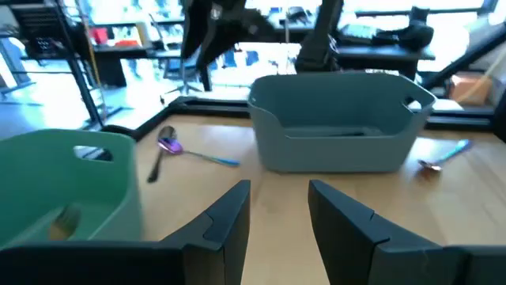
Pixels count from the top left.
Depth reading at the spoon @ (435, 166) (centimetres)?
41.0 cm
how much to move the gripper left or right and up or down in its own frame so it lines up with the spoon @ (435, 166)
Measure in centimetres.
Right by 27.9 cm / down by 11.7 cm
